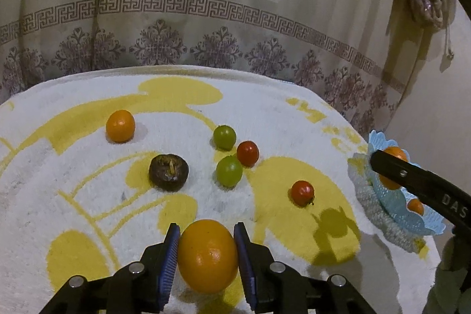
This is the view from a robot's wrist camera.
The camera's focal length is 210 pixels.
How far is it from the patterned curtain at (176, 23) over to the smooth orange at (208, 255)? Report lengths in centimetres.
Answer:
about 49.5 cm
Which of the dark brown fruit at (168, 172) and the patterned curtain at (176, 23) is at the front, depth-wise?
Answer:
the dark brown fruit
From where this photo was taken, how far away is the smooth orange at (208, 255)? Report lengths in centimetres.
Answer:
about 10.0 cm
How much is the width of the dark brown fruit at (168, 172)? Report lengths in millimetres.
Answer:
about 39 mm
